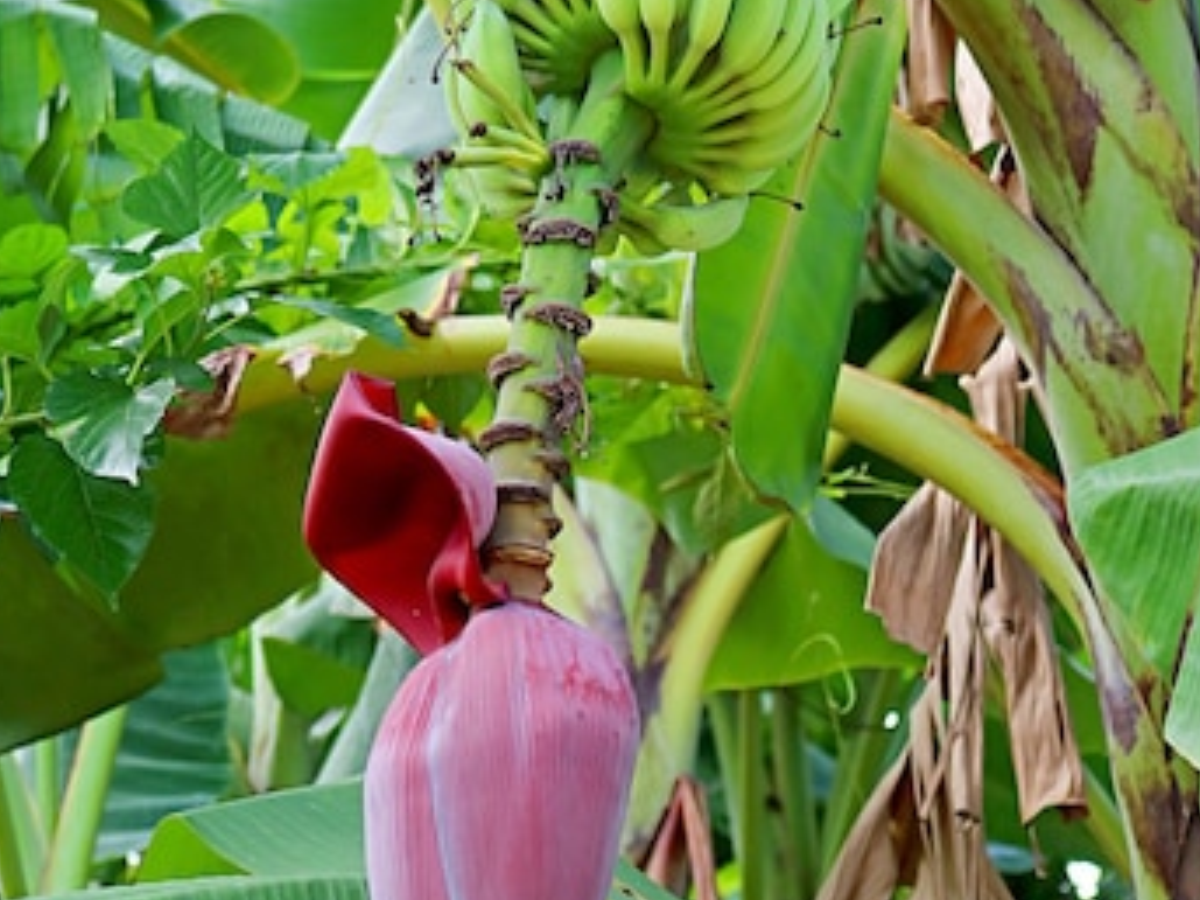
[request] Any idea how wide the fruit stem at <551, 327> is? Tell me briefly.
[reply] Just about 0.05m.
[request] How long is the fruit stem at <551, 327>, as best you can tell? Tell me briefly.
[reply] Best guess, 0.34m.
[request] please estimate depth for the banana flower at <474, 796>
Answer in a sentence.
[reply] It's 2.18m away.
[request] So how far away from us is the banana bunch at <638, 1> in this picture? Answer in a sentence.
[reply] I'd estimate 2.44m.
